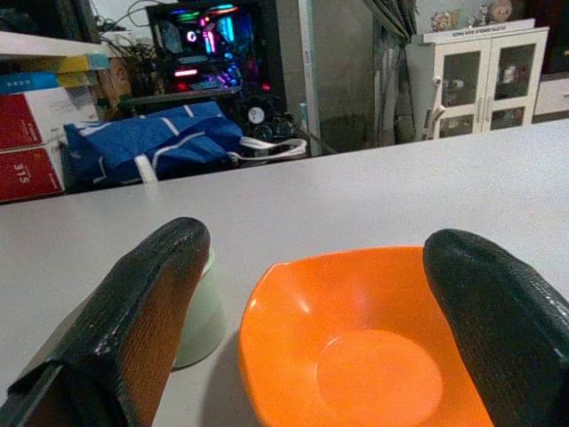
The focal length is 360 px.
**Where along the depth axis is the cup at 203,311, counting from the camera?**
28.7 cm

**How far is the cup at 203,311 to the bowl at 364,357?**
13.0 cm

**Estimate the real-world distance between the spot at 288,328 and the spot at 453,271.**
20.4 cm

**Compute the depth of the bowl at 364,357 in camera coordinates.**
27.3 cm

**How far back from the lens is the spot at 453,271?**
8.7 cm

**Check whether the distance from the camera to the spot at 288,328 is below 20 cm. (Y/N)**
N

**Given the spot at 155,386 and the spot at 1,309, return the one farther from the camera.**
the spot at 1,309

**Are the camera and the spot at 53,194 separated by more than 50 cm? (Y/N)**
Y

